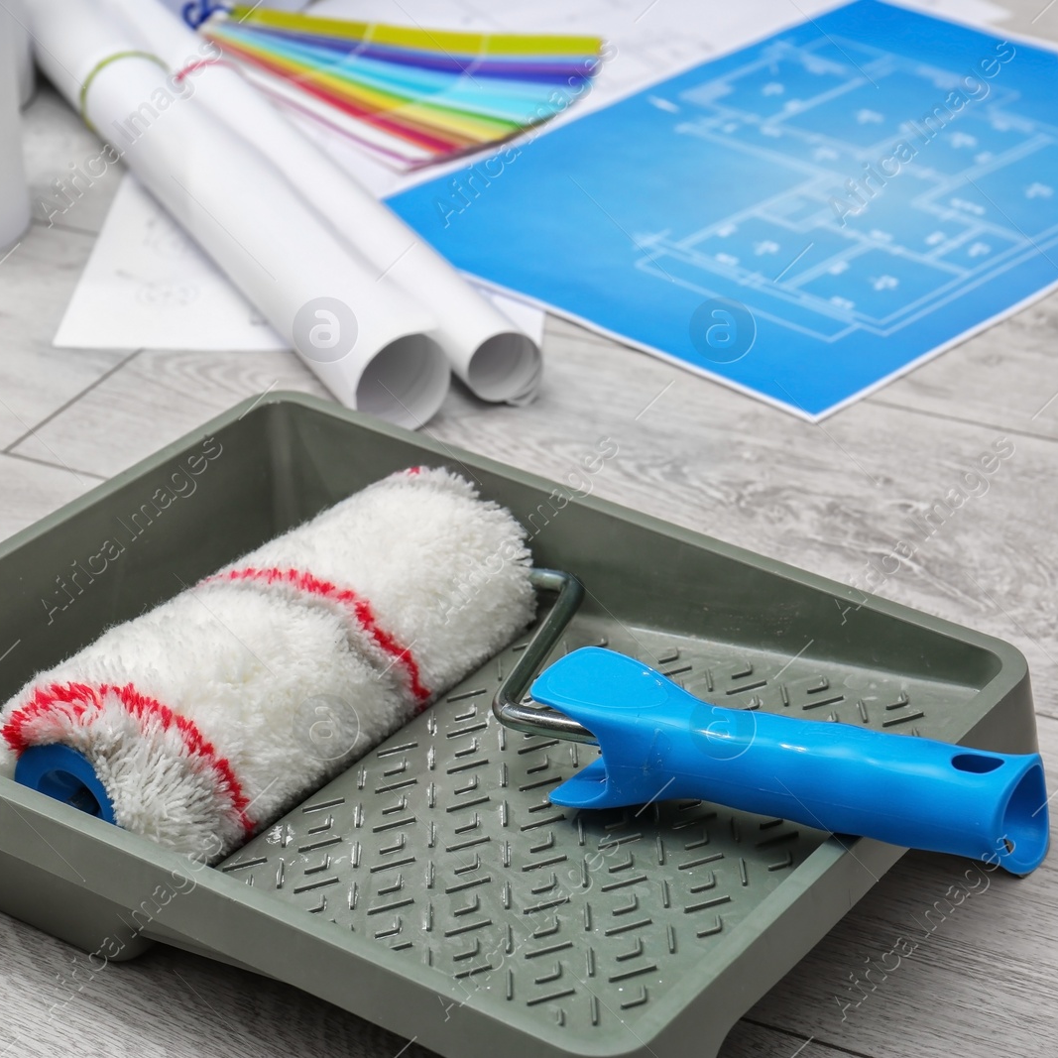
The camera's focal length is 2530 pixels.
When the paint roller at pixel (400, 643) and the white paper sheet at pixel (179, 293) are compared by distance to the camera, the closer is the paint roller.
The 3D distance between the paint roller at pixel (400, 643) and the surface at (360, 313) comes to 228 mm.
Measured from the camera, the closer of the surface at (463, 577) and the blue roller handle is the blue roller handle.
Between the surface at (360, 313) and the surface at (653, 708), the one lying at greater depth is the surface at (360, 313).
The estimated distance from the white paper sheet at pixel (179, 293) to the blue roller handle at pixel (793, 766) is 449 mm.
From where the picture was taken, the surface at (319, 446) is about 753 mm away.
